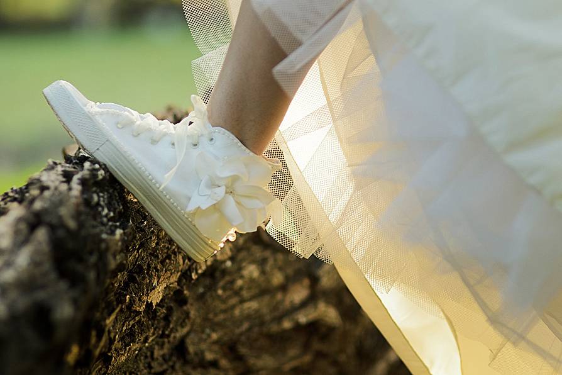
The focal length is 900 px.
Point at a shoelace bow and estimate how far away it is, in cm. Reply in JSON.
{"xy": [190, 134], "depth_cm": 97.9}
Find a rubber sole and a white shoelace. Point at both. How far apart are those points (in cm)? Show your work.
Rubber sole: pixel (126, 169), depth ≈ 96.2 cm
White shoelace: pixel (167, 129), depth ≈ 99.9 cm
Gap across the image ≈ 6.0 cm
Depth gap = 99.9 - 96.2 = 3.7 cm
Straight-line distance = √(gap across the image² + depth gap²) = √(6.0² + 3.7²) = 7.0 cm
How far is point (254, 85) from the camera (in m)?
0.96
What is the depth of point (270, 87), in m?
0.96
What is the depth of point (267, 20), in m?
0.93
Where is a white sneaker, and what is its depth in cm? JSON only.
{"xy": [173, 167], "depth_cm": 96.2}
